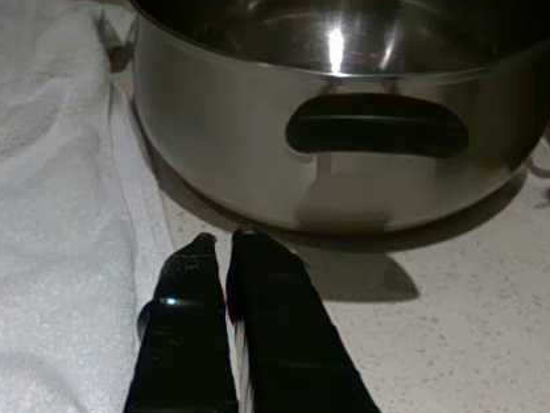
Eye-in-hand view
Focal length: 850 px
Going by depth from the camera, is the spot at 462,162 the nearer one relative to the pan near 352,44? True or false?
True
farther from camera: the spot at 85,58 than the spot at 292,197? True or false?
True
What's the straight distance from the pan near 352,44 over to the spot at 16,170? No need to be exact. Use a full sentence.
The actual distance between the pan near 352,44 and the spot at 16,170 is close to 24 centimetres.
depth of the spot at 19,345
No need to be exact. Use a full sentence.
The spot at 19,345 has a depth from the camera of 40 centimetres.
